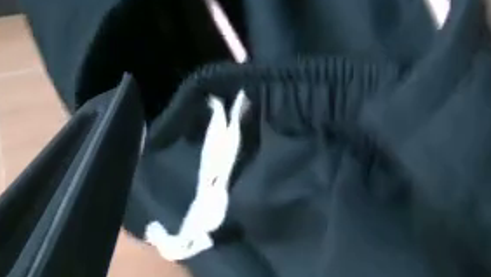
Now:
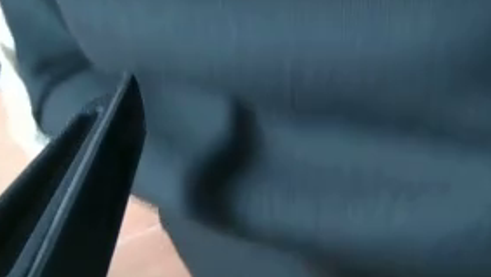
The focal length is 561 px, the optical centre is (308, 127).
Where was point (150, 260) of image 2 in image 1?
out of view
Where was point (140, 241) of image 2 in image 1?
out of view
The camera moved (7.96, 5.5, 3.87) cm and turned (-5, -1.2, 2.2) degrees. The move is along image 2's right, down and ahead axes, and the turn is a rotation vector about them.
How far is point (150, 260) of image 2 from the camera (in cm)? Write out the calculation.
In image 1: out of view, so can't triangulate
Estimated depth: about 124.4 cm
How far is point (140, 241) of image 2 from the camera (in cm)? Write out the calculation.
In image 1: out of view, so can't triangulate
Estimated depth: about 126.8 cm
